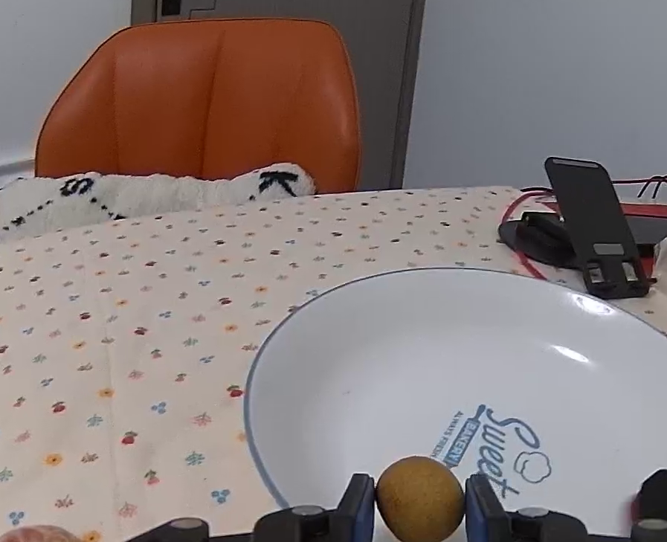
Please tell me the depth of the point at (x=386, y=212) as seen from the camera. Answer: 47.0 cm
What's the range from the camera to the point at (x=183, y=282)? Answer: 34.8 cm
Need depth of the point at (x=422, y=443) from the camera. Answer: 21.8 cm
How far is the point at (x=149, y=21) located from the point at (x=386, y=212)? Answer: 128.7 cm
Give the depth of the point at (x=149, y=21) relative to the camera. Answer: 140.4 cm
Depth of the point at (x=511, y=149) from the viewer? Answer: 131.1 cm
